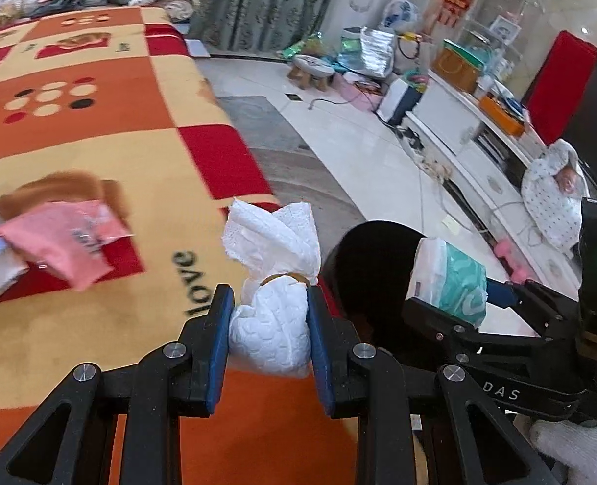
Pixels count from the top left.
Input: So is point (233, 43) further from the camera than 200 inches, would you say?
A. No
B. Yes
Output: A
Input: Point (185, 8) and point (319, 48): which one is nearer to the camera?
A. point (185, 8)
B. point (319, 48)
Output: A
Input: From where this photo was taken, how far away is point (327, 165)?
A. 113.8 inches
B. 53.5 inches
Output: B
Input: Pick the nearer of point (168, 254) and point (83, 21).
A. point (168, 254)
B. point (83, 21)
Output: A
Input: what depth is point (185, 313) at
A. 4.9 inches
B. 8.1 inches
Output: B
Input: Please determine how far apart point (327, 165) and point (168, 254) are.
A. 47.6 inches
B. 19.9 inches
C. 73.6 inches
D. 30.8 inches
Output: A
